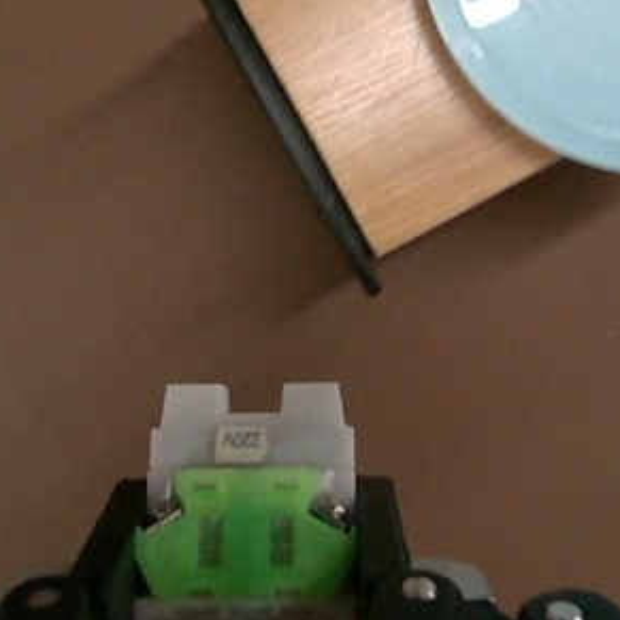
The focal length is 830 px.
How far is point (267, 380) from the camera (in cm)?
50.0
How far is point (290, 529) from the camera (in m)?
0.14
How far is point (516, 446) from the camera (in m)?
0.50
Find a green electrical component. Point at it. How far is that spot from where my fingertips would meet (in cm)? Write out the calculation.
Where the fingertips would meet: pixel (255, 523), depth: about 16.4 cm
Green electrical component: pixel (246, 537), depth: about 13.6 cm
Ahead = object depth - fingertip depth = 13.6 - 16.4 = -2.8 cm
Right of the fingertips: about 0.0 cm
Down from the fingertips: about -0.9 cm
Distance = sqrt(ahead^2 + right^2 + down^2) = sqrt((-2.8)^2 + 0.0^2 + (-0.9)^2) = 2.9 cm
